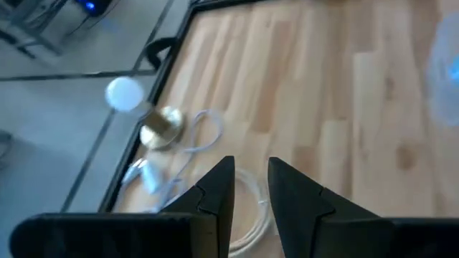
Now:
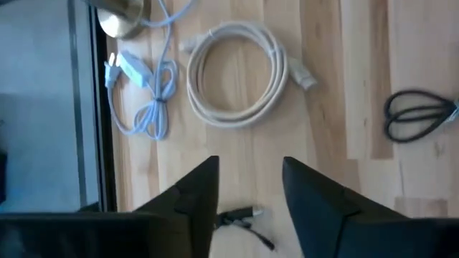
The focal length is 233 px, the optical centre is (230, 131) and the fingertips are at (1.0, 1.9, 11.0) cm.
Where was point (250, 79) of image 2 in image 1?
[240, 216]
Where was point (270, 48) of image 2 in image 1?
[260, 198]
